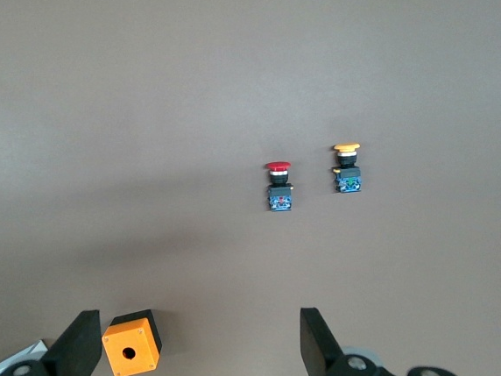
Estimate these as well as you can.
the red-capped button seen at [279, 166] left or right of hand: right
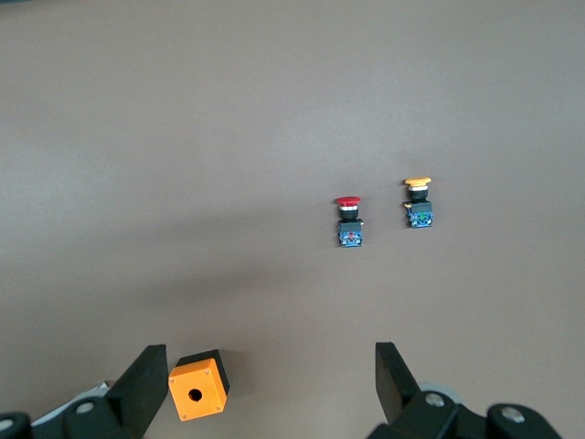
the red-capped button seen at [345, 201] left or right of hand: right
